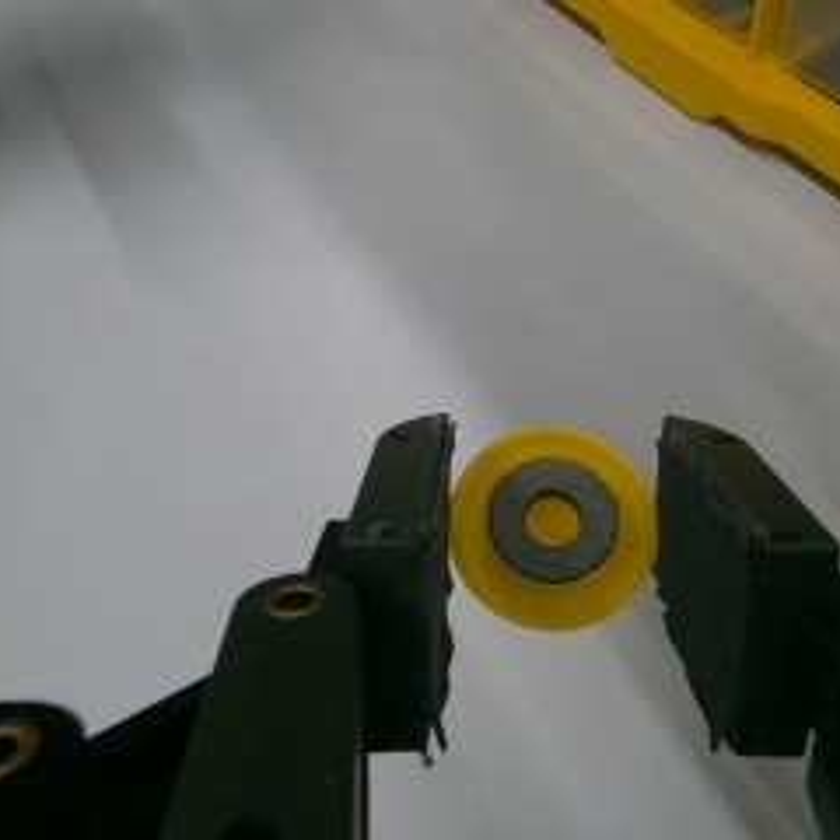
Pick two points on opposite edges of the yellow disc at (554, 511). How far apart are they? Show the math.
Physical span ≈ 2.3 cm
Edge pixels: (554, 428), (554, 628)
Apparent span = 628 − 428 = 200 px
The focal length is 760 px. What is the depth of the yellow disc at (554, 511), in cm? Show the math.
Distance = focal length × physical span ÷ apparent span = 760 × 2.3 ÷ 200 = 8.7 cm
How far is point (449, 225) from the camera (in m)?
0.25
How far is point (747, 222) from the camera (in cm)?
23.6
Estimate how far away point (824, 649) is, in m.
0.07
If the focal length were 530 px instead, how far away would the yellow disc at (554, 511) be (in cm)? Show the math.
Distance = focal length × physical span ÷ apparent span = 530 × 2.3 ÷ 200 = 6.1 cm
